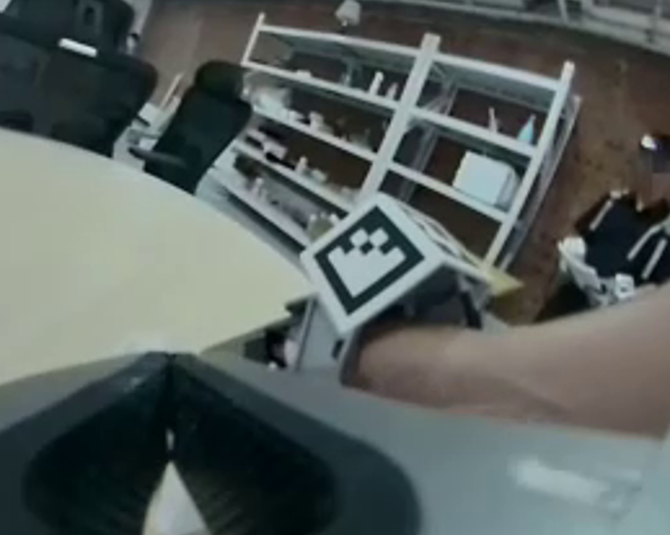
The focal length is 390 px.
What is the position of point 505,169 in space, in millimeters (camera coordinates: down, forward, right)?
(-514, 2337, 1003)

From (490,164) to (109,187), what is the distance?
2.258m

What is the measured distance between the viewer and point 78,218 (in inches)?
18.56

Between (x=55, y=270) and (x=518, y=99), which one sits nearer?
(x=55, y=270)

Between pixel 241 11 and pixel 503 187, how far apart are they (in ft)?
11.692

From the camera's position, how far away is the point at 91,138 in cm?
78.6

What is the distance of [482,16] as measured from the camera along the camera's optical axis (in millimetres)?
2909

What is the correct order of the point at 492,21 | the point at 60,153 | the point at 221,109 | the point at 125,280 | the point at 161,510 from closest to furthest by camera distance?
the point at 161,510, the point at 125,280, the point at 60,153, the point at 221,109, the point at 492,21

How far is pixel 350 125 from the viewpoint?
344.5 cm

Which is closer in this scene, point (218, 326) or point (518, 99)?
point (218, 326)

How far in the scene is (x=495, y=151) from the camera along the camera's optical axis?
109.10 inches

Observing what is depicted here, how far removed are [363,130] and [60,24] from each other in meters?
3.046

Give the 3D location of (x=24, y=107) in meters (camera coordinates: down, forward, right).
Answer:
(-0.327, 0.597, -0.642)

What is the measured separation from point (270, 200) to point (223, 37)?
2.225 m

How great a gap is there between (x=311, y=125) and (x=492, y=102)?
1.420 m

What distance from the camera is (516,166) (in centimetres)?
273.4

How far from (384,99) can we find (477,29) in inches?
43.02

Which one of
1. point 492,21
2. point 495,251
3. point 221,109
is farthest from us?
point 492,21

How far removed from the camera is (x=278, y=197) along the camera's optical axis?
3612 mm

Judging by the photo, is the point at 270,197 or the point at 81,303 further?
the point at 270,197

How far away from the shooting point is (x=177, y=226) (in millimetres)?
640

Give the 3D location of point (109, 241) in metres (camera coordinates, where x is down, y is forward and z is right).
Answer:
(-0.024, 0.470, -0.297)

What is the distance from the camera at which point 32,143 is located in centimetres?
61.0
